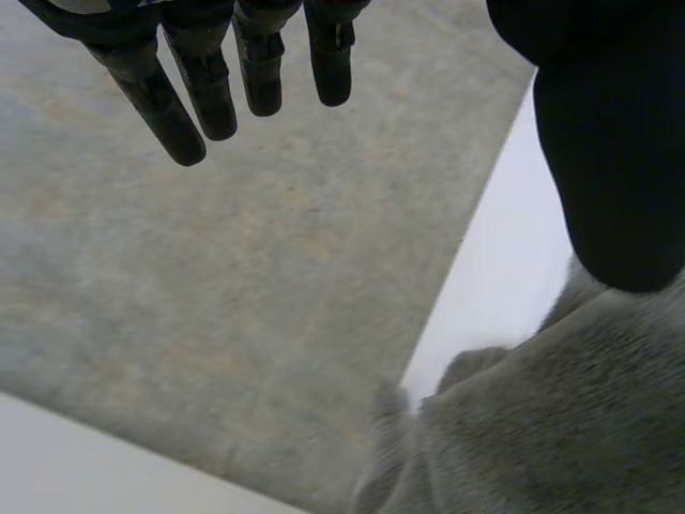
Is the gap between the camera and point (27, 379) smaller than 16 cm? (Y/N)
N
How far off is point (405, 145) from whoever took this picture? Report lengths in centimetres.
Approx. 48.2 cm
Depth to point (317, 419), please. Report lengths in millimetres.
Approx. 448 mm
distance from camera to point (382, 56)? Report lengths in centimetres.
Approx. 48.2 cm
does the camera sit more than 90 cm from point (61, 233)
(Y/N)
N
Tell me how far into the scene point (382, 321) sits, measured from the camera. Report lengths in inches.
Approx. 18.4 in
